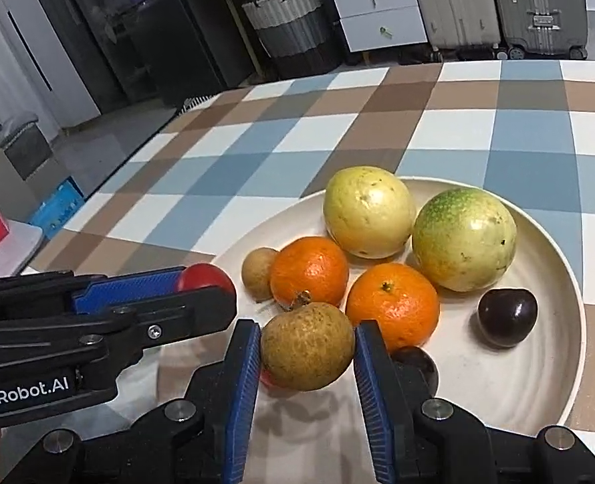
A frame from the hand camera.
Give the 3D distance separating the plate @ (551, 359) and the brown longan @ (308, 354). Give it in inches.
roughly 4.3 in

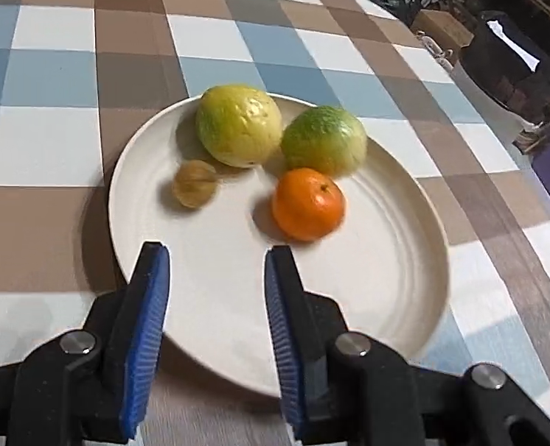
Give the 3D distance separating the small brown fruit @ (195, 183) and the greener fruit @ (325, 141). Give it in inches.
roughly 3.2 in

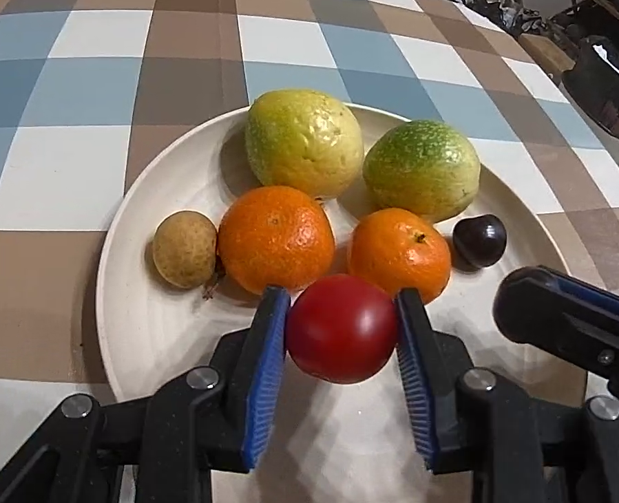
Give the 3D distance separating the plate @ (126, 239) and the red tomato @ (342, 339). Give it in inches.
roughly 3.3 in

